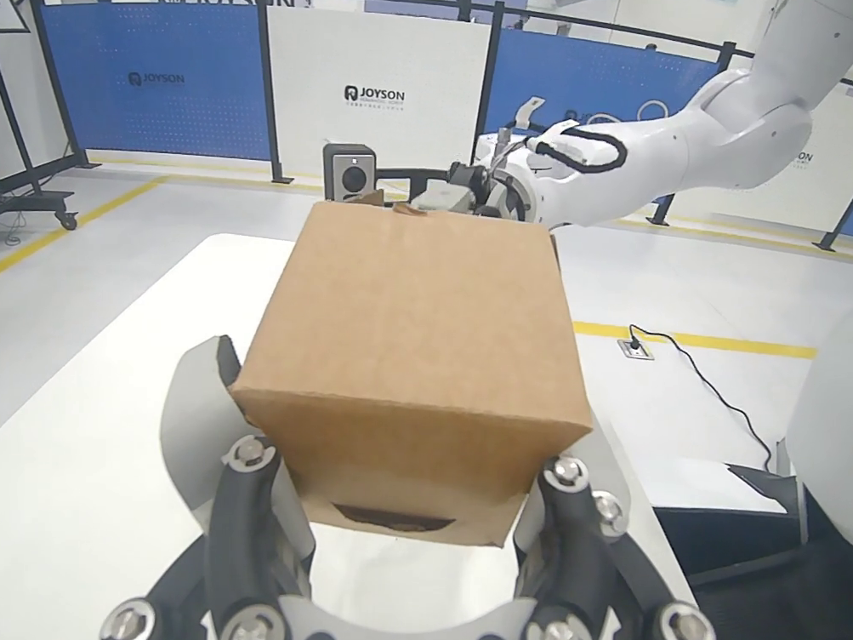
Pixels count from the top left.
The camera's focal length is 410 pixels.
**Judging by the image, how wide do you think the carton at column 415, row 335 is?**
About 7.3 cm

